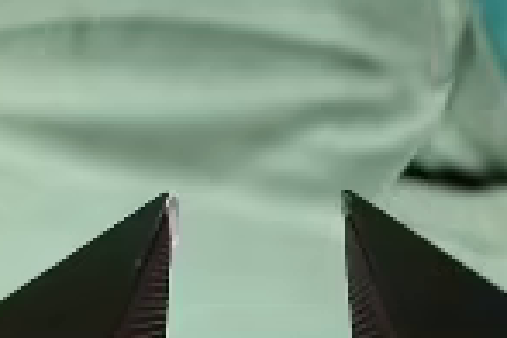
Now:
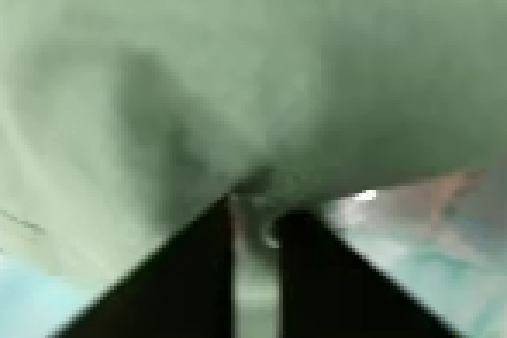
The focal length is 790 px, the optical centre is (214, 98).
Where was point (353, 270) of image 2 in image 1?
on the gripper
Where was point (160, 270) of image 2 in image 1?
on the gripper
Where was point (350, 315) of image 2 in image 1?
on the gripper
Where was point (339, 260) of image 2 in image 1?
on the gripper
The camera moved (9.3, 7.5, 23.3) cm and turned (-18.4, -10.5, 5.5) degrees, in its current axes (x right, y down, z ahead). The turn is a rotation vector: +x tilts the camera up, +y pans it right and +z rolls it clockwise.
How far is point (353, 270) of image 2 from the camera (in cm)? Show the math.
Match in image 1: it moves with the camera, so can't triangulate
Estimated depth ≈ 12.7 cm
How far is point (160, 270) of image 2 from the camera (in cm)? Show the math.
Match in image 1: it moves with the camera, so can't triangulate
Estimated depth ≈ 12.7 cm
